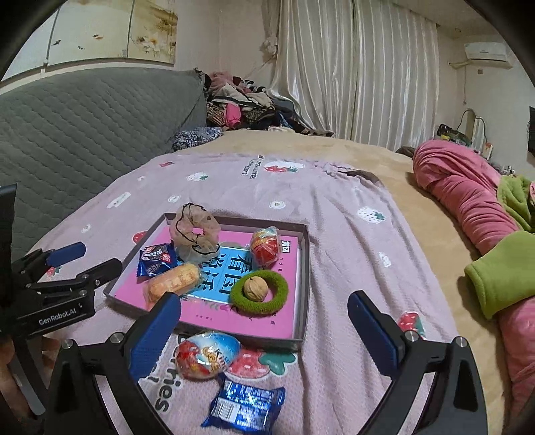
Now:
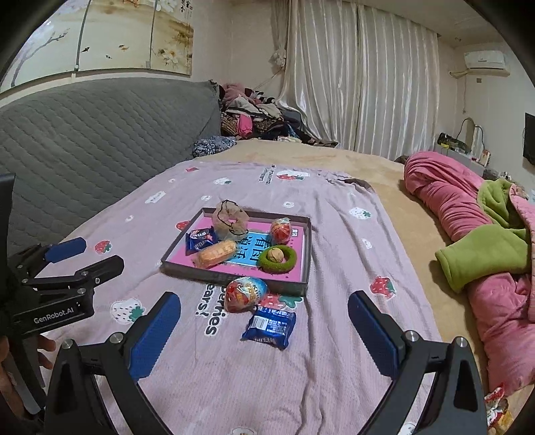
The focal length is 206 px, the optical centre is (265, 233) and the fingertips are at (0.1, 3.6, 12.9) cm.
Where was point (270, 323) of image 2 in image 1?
[243, 410]
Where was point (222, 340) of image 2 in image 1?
[177, 419]
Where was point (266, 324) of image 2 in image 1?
[236, 412]
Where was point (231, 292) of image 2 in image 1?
[182, 359]
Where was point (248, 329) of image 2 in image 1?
[210, 415]
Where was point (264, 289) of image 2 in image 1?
[235, 351]
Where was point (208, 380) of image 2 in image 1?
out of view
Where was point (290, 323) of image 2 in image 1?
[274, 408]
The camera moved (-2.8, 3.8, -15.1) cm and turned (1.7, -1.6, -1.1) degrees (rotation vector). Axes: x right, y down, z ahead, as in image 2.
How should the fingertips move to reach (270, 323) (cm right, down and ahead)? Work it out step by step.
Same point in image 1: (243, 410)
Lens distortion: too large to triangulate
Depth ≈ 28.8 cm
Right of the camera ≈ 0.7 cm
Down from the camera ≈ 13.4 cm
From the fingertips = (right, down, depth) − fingertips = (0.7, 13.4, 28.8) − (0.1, 3.6, 12.9) = (0.6, 9.8, 15.9) cm
Would closing now pinch that exact spot? no
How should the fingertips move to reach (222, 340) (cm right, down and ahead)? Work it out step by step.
Same point in image 1: (177, 419)
Lens distortion: too large to triangulate
Depth ≈ 27.9 cm
Right of the camera ≈ -6.6 cm
Down from the camera ≈ 16.2 cm
From the fingertips = (right, down, depth) − fingertips = (-6.6, 16.2, 27.9) − (0.1, 3.6, 12.9) = (-6.7, 12.6, 15.0) cm
Would closing now pinch that exact spot? no
